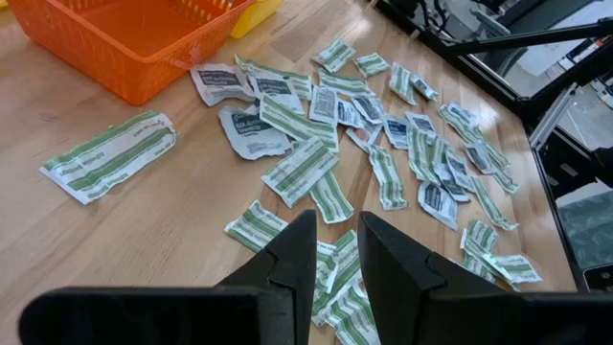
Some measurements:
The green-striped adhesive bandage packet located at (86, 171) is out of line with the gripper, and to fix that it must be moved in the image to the right.
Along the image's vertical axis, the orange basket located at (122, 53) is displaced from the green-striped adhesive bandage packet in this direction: up.
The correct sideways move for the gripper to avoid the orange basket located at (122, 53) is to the right.
